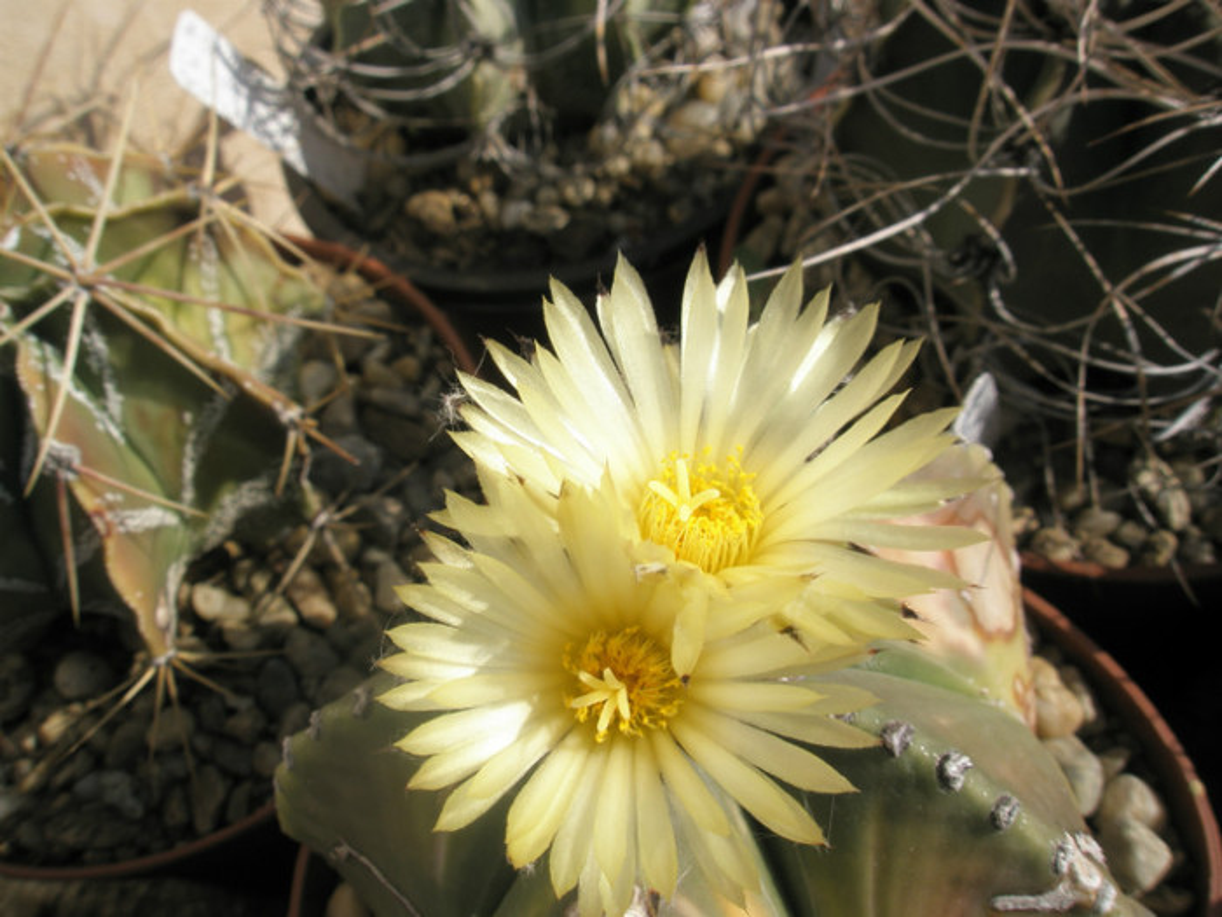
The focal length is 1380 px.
How far does the cactus plant @ (884, 835) extend at its longest?
A: 16.7 centimeters B: 10.6 centimeters
Answer: B
Width of the yellow cactus flower @ (730, 446) please.
A: 0.7 centimeters B: 6.7 centimeters C: 1.4 centimeters D: 3.1 centimeters
Answer: B
How wide is the flower center @ (702, 510) from the gripper's point of view?
Answer: 1.6 centimeters
